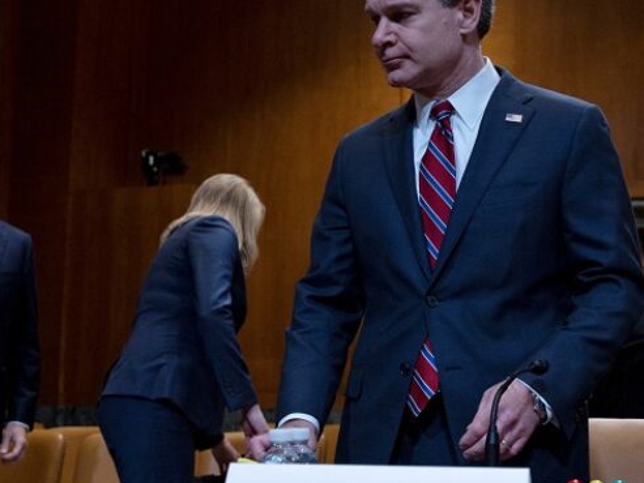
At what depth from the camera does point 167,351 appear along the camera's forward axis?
3.33 meters

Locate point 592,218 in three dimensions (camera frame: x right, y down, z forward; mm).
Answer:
(425, -36, 1866)

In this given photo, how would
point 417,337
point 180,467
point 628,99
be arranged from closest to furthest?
point 417,337 < point 180,467 < point 628,99

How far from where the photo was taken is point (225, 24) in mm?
9023

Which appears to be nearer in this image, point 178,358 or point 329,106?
point 178,358

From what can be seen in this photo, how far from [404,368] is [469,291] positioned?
0.16m

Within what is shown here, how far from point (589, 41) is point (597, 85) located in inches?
12.6

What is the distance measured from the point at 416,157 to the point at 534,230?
10.5 inches

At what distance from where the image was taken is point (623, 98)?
7.95 metres

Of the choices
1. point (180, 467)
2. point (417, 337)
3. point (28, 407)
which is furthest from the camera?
point (28, 407)

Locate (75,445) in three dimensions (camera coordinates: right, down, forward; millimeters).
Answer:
(-805, 668, 3958)

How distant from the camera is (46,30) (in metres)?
8.41

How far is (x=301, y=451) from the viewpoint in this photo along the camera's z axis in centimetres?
141

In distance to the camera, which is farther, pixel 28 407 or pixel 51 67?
pixel 51 67

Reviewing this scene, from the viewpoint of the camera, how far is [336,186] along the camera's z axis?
2114mm

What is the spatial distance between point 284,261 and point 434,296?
21.0 feet

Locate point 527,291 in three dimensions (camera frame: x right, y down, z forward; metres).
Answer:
(0.32, 0.08, 1.87)

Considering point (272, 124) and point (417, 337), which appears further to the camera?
point (272, 124)

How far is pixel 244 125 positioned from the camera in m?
8.81

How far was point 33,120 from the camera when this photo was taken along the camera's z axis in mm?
8357

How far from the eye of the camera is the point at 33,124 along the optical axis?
8.34 metres

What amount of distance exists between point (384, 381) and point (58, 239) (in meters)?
6.56

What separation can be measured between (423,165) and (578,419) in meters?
0.49
